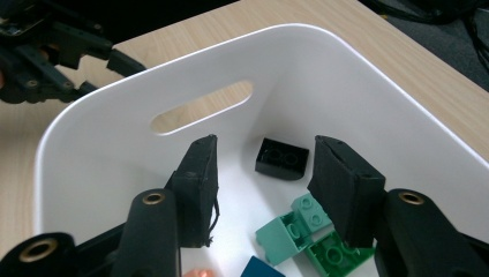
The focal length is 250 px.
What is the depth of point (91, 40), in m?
0.237
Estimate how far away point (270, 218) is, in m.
0.238
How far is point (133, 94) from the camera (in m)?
0.149
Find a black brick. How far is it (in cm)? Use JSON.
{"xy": [283, 157], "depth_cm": 24.6}
